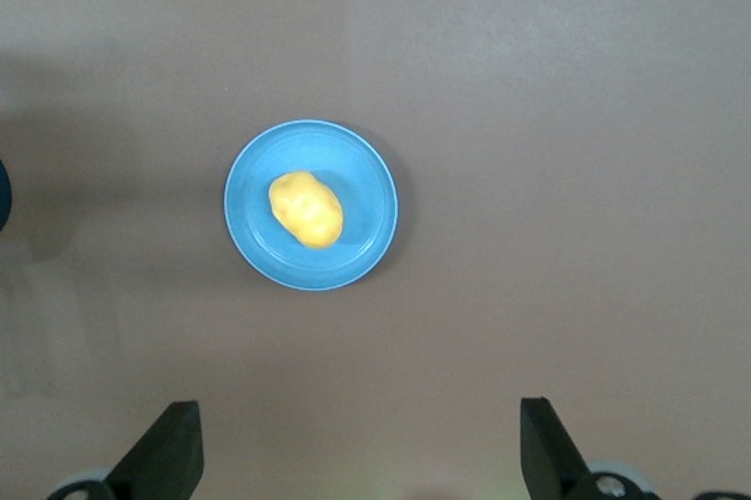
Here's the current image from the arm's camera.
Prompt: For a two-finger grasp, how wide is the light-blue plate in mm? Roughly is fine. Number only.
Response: 196

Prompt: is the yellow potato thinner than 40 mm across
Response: nope

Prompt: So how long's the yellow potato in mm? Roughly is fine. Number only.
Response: 91

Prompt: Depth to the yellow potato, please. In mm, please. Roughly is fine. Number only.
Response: 571

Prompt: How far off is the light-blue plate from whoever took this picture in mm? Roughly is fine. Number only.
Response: 612

